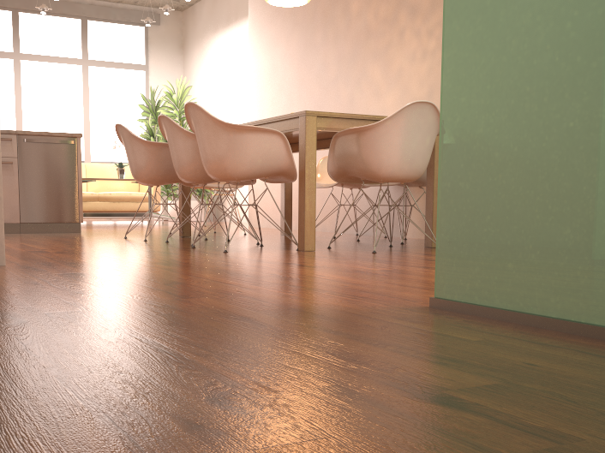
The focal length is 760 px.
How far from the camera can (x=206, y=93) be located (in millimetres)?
11944

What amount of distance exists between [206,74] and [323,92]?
4.82 metres

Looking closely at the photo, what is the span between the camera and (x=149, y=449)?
0.84 meters

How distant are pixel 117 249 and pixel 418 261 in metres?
1.84

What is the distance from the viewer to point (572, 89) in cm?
168

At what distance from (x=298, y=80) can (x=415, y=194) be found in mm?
2295

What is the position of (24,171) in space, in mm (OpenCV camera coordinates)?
(-2448, -481, 6657)

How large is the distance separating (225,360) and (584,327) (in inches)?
31.4

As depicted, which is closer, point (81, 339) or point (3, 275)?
point (81, 339)

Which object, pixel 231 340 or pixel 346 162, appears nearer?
pixel 231 340

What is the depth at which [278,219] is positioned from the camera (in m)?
8.39

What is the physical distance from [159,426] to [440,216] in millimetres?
1286

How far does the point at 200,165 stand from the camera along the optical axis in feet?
16.5

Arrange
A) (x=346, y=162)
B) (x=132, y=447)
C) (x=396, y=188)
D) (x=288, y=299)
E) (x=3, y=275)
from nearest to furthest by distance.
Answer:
(x=132, y=447) → (x=288, y=299) → (x=3, y=275) → (x=346, y=162) → (x=396, y=188)

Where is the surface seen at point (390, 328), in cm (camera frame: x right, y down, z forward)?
(20, 23, 171)

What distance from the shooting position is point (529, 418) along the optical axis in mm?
992

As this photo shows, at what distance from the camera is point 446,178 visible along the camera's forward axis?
2037 millimetres

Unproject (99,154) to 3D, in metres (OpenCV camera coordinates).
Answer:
(-3.23, -1.14, 12.10)

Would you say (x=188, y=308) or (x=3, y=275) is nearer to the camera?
(x=188, y=308)

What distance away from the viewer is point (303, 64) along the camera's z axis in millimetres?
7887

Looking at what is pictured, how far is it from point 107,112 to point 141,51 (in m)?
1.15

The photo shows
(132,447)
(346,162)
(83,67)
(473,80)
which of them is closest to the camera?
(132,447)

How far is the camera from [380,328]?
171cm
